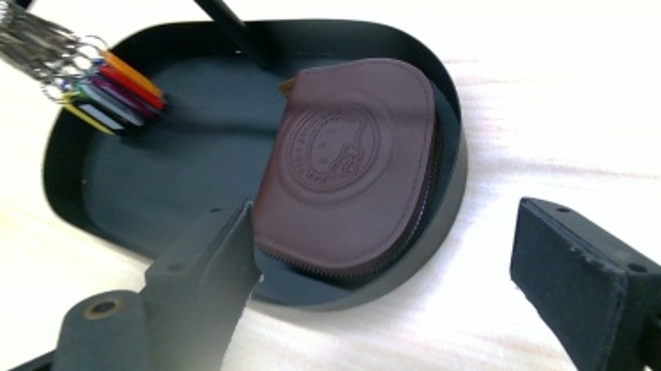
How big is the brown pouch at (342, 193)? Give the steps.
Real span ≈ 10.9 cm
Edge pixels: (317, 272), (386, 58)
Apparent span = √((386 − 317)² + (272 − 58)²) = 225 px
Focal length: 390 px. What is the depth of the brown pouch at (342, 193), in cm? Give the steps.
Depth = focal length × real span ÷ apparent span = 390 × 10.9 ÷ 225 = 18.9 cm
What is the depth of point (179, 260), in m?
0.071
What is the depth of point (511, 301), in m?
0.160
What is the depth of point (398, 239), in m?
0.164
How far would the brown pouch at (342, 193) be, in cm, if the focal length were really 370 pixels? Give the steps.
Depth = focal length × real span ÷ apparent span = 370 × 10.9 ÷ 225 = 17.9 cm
